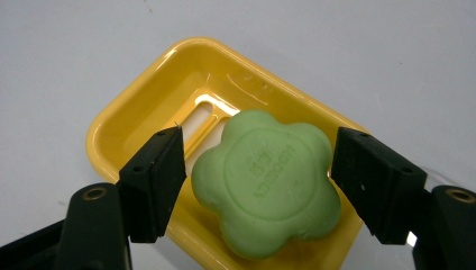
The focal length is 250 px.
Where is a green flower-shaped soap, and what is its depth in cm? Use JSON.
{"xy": [267, 188], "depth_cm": 9.6}
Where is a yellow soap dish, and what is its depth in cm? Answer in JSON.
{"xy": [139, 120], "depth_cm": 13.6}
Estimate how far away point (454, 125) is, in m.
0.156
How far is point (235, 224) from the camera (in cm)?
9.3
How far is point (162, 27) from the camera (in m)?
0.189
